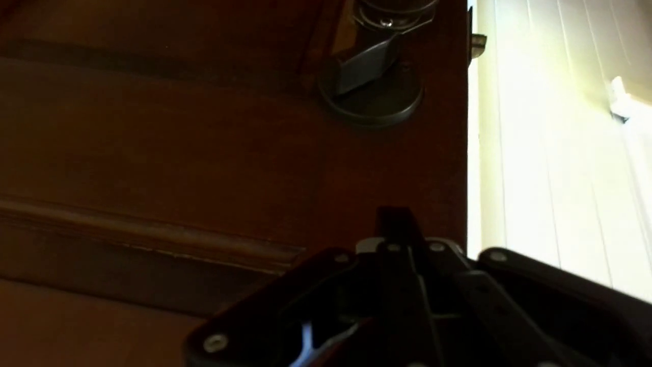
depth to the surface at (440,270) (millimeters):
113
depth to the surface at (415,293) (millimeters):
96
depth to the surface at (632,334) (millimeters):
89
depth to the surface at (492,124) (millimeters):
559
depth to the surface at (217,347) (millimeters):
84
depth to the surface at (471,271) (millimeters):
106
